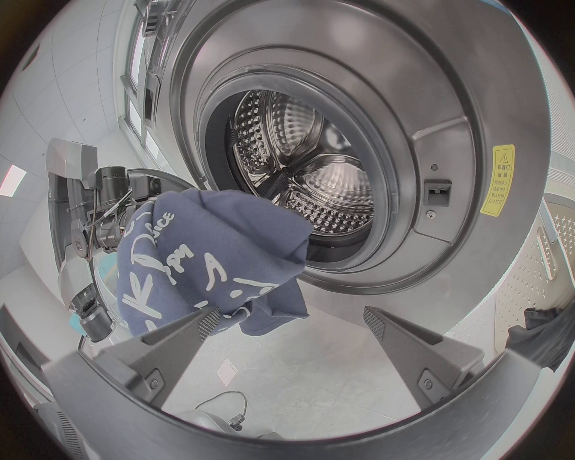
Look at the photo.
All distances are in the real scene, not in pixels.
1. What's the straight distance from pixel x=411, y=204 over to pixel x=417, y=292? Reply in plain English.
In the real scene, pixel x=411, y=204 and pixel x=417, y=292 are separated by 14.2 centimetres, point to point.
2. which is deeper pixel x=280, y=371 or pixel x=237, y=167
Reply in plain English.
Comparing how far pixel x=280, y=371 and pixel x=237, y=167 are from the camera, the farther is pixel x=280, y=371.
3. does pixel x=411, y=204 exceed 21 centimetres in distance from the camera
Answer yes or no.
No.
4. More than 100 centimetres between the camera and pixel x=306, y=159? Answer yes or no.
No.
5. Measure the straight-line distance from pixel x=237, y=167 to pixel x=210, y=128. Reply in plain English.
Measured point to point, pixel x=237, y=167 and pixel x=210, y=128 are 14.1 centimetres apart.
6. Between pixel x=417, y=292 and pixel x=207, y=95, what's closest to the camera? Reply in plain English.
Looking at pixel x=417, y=292 and pixel x=207, y=95, what sits nearer the lens is pixel x=207, y=95.
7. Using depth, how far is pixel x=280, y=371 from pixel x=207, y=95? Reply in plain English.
Between pixel x=280, y=371 and pixel x=207, y=95, the distance is 68.2 centimetres.
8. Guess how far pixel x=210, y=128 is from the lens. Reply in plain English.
Pixel x=210, y=128 has a depth from the camera of 18.8 centimetres.
